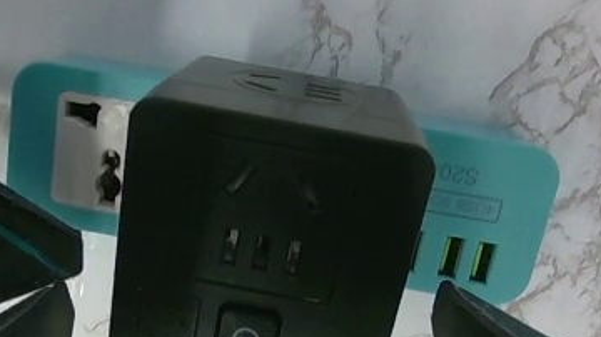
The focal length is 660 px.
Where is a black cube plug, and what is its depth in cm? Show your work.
Position in the image: (262, 227)
Endpoints: (122, 197), (412, 255)
Size in pixels = √((412 - 122)² + (255 - 197)²) = 296 px
Actual size ≈ 5.8 cm
Depth = focal length · actual size / size in pixels = 660 · 5.8 / 296 = 12.9 cm
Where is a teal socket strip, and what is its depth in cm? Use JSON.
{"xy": [488, 202], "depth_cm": 18.6}
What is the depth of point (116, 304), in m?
0.14
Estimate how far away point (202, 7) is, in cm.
20.6
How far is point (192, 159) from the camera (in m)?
0.12
